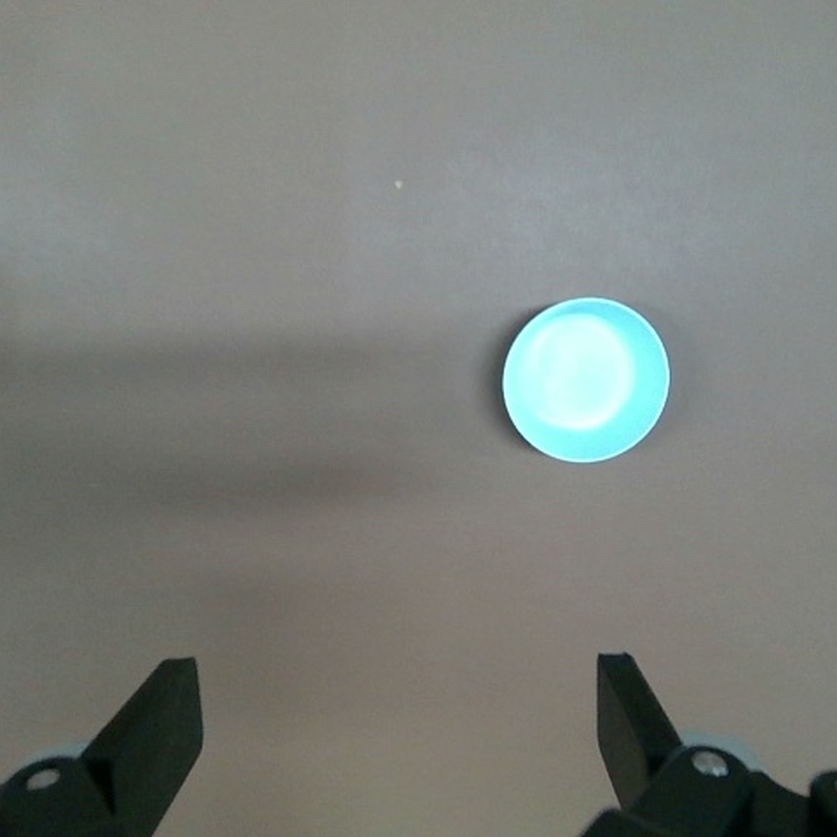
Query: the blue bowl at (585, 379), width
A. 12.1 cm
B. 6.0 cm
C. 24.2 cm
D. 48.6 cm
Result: A
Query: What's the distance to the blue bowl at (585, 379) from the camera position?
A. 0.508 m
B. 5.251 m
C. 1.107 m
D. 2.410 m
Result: A
